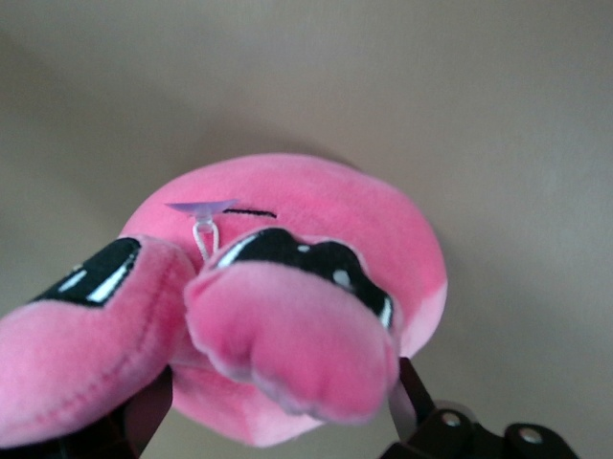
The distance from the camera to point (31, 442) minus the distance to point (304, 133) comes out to -6.3 in.
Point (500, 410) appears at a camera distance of 11.7 in.
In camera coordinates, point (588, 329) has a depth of 10.4 in.
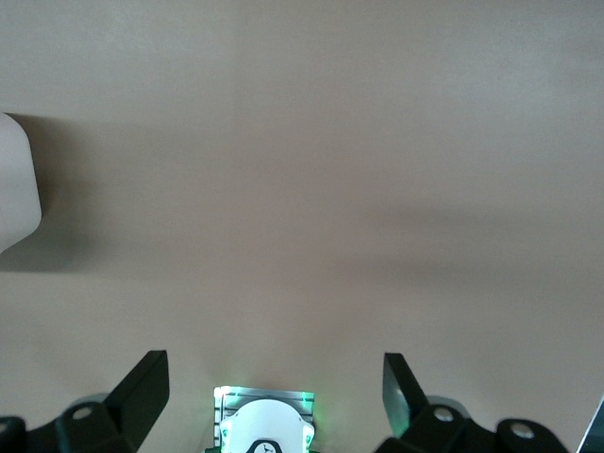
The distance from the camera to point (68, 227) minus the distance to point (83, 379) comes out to -3.9 in.
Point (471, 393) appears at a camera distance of 28.3 in.
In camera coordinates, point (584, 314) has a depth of 26.1 in.
